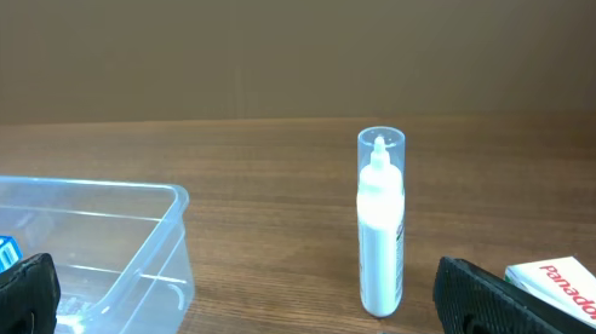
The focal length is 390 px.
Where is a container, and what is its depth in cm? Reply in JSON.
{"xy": [105, 224], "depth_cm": 34.7}
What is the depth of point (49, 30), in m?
0.689
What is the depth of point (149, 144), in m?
0.629
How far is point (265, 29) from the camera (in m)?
0.597
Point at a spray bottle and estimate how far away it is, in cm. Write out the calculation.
Location: (379, 139)
Endpoints: (358, 221), (402, 222)
Span in pixels = √((402 - 358)² + (222 - 221)²) = 44 px
Physical span ≈ 2.8 cm
Depth = focal length · physical span / span in pixels = 390 · 2.8 / 44 = 24.8 cm
